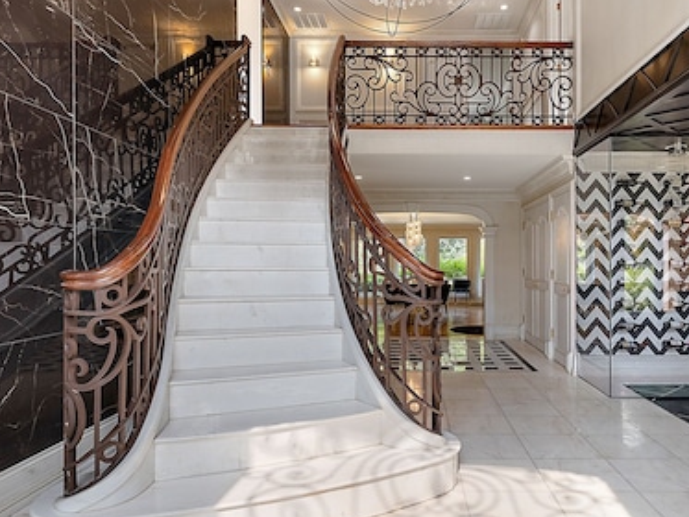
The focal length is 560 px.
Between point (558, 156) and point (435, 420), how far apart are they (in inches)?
168

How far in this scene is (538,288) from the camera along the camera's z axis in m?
8.22

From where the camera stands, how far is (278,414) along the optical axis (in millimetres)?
3066

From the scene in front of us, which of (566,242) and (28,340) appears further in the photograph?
(566,242)

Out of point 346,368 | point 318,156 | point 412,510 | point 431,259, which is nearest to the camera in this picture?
point 412,510

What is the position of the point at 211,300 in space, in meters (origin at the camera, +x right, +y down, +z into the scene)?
(-0.85, 0.27, 3.73)

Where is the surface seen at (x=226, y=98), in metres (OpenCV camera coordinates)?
(-1.14, -1.56, 5.67)

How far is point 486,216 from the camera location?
966cm

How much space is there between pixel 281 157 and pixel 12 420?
367 cm

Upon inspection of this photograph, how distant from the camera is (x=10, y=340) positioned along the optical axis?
3.02m

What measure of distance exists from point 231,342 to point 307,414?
0.70 metres

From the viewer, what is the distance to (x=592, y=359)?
5.96m

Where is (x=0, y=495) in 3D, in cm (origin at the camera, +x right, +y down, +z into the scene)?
(-169, 118, 289)

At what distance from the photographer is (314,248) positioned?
4283mm

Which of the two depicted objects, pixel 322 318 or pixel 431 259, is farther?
pixel 431 259

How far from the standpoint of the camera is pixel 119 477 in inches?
99.4

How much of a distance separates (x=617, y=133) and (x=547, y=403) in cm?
259

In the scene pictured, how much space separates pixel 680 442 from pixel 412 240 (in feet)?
31.6

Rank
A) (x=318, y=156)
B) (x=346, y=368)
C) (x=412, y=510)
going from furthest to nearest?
(x=318, y=156), (x=346, y=368), (x=412, y=510)

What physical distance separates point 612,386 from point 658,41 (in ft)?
10.3

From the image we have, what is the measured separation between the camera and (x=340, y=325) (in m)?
3.77

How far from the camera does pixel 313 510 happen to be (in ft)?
8.52

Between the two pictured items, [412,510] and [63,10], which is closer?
[412,510]
